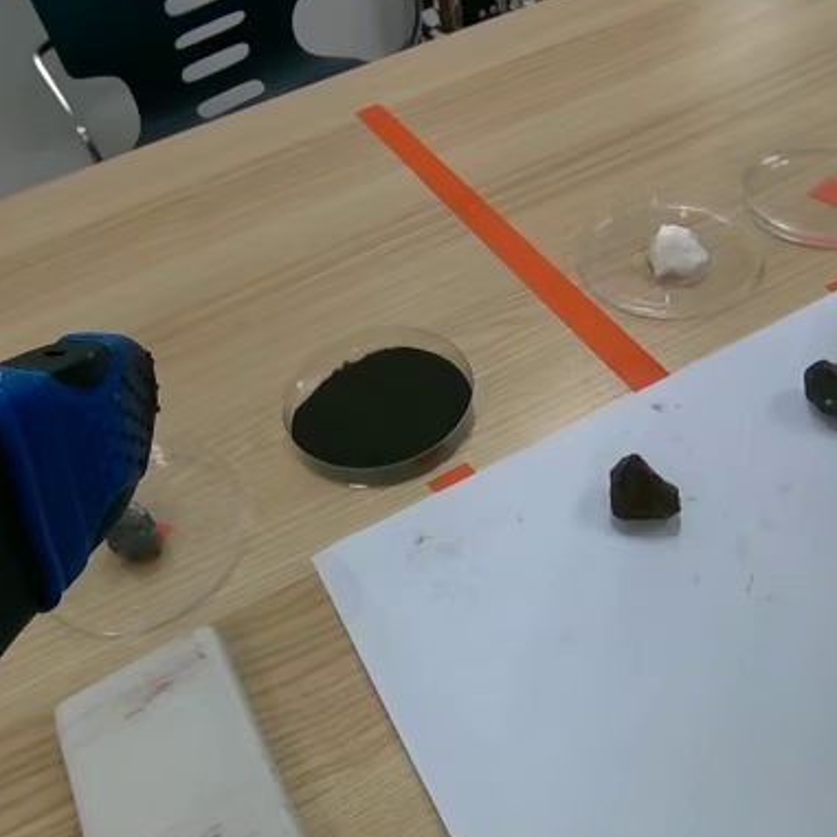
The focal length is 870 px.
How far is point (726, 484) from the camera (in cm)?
34.2
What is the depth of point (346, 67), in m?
1.296
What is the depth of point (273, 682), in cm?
31.0
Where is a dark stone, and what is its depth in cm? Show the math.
Location: (642, 497)
Endpoints: (611, 487), (675, 487)
Size in the image = 675 - 611 = 64 px
Actual size ~ 2.4 cm
Depth = focal length * actual size / size in the image = 870 * 2.4 / 64 = 32.6 cm
